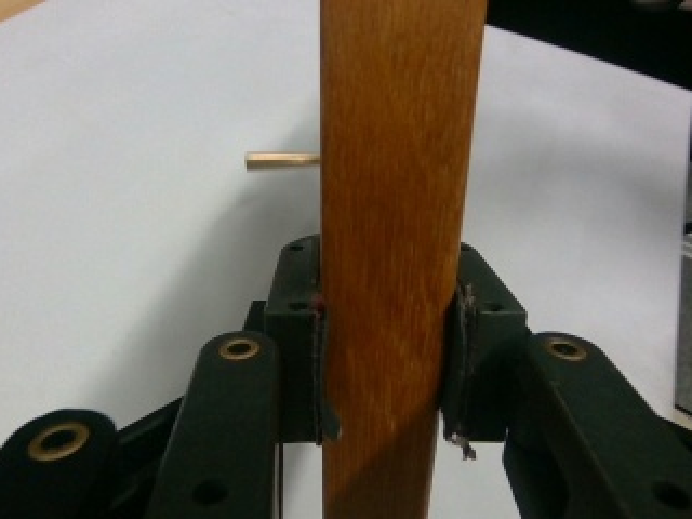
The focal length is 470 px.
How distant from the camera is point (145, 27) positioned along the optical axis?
1.205 ft

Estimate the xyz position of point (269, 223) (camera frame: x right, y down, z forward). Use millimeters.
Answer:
(-43, -20, 263)

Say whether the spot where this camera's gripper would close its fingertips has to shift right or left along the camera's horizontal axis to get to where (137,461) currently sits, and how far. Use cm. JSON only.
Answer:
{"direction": "left", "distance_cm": 3.6}

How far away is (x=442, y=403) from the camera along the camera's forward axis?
0.090m

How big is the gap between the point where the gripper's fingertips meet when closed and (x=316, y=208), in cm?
16.8

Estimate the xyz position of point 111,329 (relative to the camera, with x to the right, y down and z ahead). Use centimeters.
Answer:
(-10.9, 3.3, 21.4)

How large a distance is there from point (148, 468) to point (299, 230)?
20.3 cm

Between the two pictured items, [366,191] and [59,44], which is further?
[59,44]

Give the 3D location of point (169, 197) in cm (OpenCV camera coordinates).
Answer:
(-10.1, -3.5, 26.6)

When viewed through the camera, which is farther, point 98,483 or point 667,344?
point 667,344

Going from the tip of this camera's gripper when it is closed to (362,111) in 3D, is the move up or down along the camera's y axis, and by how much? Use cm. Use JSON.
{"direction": "up", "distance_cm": 2.6}

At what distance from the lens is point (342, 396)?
0.088 meters

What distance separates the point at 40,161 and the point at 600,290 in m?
0.330

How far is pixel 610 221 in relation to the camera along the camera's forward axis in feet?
0.968

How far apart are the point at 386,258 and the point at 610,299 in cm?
22.5

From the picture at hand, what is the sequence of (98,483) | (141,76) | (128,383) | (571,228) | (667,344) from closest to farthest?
(98,483), (128,383), (667,344), (571,228), (141,76)

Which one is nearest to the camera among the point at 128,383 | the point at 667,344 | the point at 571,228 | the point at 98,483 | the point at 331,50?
the point at 98,483

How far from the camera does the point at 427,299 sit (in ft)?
0.272

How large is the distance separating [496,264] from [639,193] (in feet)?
0.422

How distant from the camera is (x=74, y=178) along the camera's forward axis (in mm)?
266

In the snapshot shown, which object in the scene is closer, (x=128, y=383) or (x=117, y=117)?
(x=128, y=383)

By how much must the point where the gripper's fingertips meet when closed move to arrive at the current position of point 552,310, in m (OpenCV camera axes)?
(0.102, 0.025, 0.138)

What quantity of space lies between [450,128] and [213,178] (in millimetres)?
226

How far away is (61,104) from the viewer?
0.302 metres

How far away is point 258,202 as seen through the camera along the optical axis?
0.272 m

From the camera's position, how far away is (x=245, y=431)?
5.8cm

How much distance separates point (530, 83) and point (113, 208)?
12.84 inches
